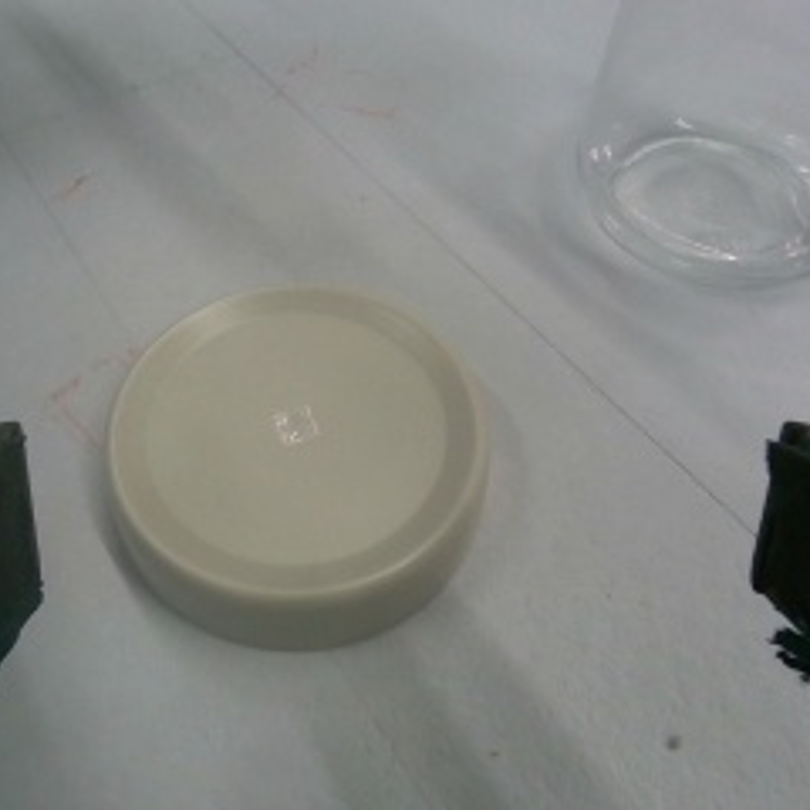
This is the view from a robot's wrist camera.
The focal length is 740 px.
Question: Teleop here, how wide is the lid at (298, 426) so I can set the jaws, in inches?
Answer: 3.0 inches.

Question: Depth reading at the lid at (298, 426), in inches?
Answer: 6.2 inches.

